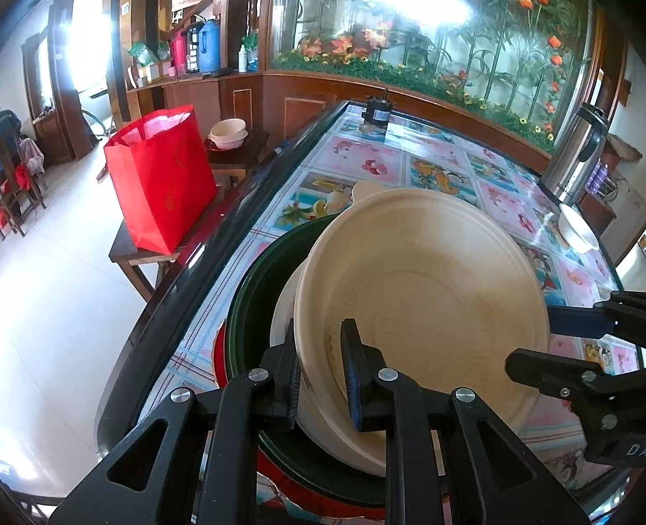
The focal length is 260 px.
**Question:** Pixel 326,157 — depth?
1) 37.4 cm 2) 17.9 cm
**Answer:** 1

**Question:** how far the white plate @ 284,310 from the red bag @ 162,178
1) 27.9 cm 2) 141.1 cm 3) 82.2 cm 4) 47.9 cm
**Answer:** 4

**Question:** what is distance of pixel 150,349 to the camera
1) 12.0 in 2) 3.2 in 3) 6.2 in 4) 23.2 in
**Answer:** 3

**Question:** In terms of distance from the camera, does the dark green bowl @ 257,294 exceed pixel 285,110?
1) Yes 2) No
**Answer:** 2

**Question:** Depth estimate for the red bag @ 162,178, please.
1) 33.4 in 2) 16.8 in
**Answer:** 2

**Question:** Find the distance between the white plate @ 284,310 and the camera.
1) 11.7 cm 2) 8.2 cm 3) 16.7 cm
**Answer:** 1

